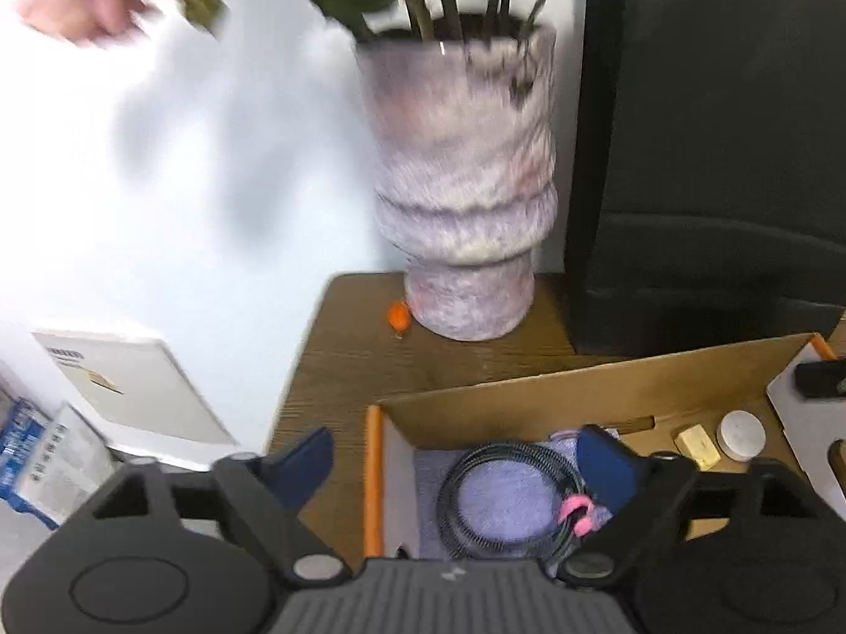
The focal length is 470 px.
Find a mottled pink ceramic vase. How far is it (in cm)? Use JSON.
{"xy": [457, 113], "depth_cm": 23.7}
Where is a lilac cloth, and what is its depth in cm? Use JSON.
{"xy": [505, 500], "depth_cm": 28.0}
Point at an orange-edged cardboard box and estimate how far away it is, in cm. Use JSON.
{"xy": [650, 399], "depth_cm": 30.2}
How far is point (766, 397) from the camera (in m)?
0.321
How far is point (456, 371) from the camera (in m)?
0.371
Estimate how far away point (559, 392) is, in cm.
28.2
